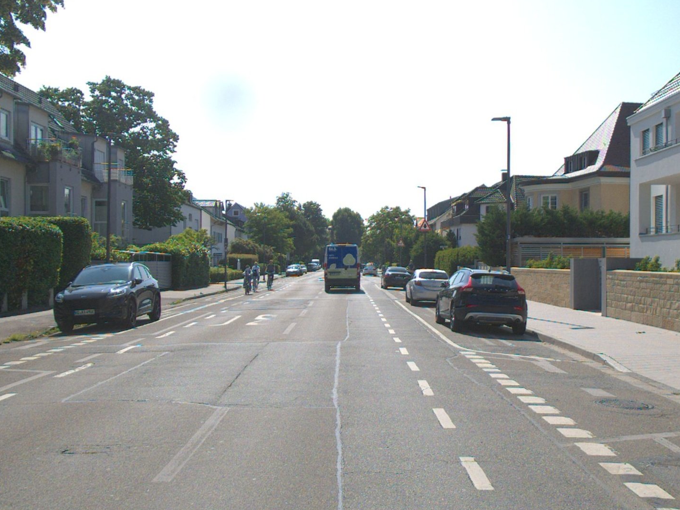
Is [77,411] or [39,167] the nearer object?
[77,411]

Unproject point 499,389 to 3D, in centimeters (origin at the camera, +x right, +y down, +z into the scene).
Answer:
(202, 162, 965)

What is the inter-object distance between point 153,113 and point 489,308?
46192 millimetres

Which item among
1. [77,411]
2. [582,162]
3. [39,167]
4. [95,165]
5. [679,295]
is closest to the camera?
[77,411]

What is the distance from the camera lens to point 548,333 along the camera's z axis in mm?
17278

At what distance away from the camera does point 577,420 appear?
7.79 m

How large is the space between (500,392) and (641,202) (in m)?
24.1

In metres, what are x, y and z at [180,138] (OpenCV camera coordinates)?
(-12.44, -8.65, 60.76)

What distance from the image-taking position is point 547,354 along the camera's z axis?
1389cm

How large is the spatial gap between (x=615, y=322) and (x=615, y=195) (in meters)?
32.2

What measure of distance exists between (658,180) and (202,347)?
2185 centimetres

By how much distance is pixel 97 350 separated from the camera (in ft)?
48.3

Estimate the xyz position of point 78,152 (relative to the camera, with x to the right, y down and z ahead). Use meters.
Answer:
(-13.64, -5.10, 40.98)

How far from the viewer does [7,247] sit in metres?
23.9

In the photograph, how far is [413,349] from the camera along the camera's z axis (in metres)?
14.1

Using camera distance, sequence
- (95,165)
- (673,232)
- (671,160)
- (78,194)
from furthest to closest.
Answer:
(95,165) > (78,194) > (673,232) > (671,160)

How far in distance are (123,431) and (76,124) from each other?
183ft

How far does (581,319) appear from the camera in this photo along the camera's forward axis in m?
20.9

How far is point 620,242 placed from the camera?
36.9 meters

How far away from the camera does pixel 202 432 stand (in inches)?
283

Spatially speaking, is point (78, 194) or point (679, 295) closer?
point (679, 295)

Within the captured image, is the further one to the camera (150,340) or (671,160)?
(671,160)

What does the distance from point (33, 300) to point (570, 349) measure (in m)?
18.8
